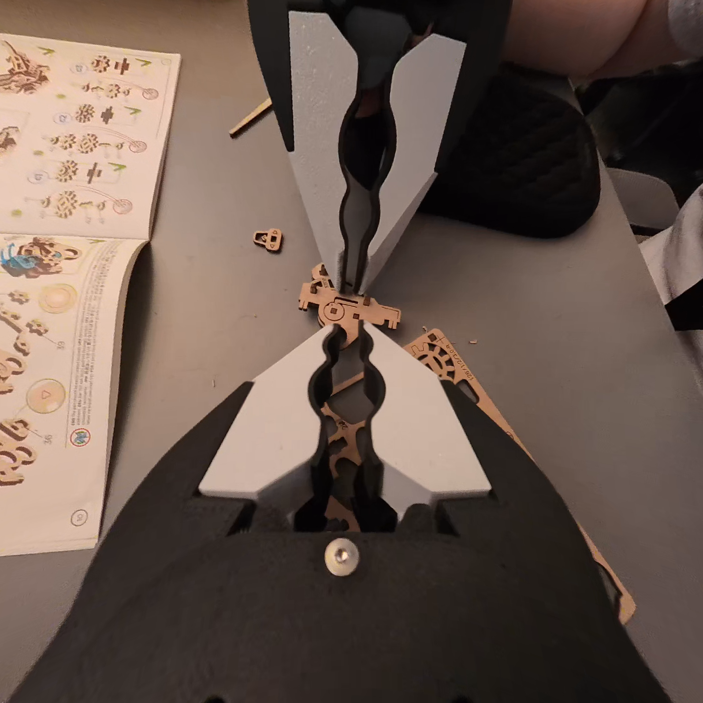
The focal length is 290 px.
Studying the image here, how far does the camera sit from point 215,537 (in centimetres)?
5.6

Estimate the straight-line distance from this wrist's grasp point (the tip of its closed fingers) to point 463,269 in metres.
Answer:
0.09

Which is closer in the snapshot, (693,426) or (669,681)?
(669,681)

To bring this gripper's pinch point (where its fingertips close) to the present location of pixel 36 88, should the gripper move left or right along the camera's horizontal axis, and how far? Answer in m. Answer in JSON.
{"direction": "left", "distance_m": 0.198}

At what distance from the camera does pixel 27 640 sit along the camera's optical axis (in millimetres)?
113

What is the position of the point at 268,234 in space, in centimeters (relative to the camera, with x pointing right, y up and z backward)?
(-4.9, 7.0, -17.5)

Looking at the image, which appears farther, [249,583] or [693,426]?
[693,426]

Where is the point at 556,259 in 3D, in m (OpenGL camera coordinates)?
(0.141, 0.063, -0.203)

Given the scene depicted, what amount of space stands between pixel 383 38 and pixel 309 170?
5.9cm

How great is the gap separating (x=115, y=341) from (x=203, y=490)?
4.44 inches

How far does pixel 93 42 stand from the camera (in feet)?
0.67

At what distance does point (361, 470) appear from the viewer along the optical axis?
14.5cm

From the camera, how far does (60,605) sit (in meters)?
0.12

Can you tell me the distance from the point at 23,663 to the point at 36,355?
118 mm

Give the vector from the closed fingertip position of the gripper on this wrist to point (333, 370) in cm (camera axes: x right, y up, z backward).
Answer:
(-0.9, -2.5, -0.7)

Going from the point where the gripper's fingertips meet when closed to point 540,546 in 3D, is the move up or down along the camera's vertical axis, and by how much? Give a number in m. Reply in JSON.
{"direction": "down", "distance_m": 0.051}

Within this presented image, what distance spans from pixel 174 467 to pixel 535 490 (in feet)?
0.27

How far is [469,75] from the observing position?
0.368 ft

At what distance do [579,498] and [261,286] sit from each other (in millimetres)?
208

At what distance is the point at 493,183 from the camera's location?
189 mm

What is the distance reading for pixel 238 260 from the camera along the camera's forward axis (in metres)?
0.17

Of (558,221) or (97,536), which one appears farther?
(558,221)

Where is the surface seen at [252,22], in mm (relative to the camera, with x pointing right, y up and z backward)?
(-34, 115, -103)

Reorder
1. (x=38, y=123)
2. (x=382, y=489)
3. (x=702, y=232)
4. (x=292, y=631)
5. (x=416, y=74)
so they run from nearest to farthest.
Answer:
(x=292, y=631), (x=382, y=489), (x=416, y=74), (x=38, y=123), (x=702, y=232)

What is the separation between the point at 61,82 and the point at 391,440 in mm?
301

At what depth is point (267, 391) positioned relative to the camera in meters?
0.09

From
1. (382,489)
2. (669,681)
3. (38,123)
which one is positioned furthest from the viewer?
(38,123)
